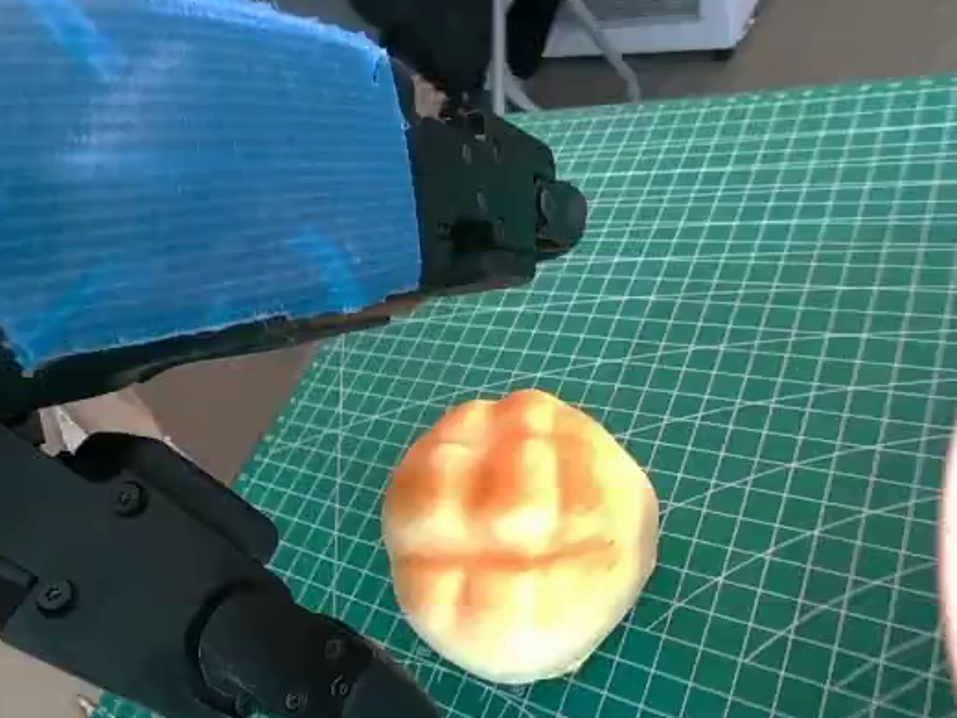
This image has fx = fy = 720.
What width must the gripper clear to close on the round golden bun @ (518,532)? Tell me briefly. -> About 7.3 centimetres, judging by the image.
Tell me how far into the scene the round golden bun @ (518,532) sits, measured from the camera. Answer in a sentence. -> It's about 18.0 centimetres away.
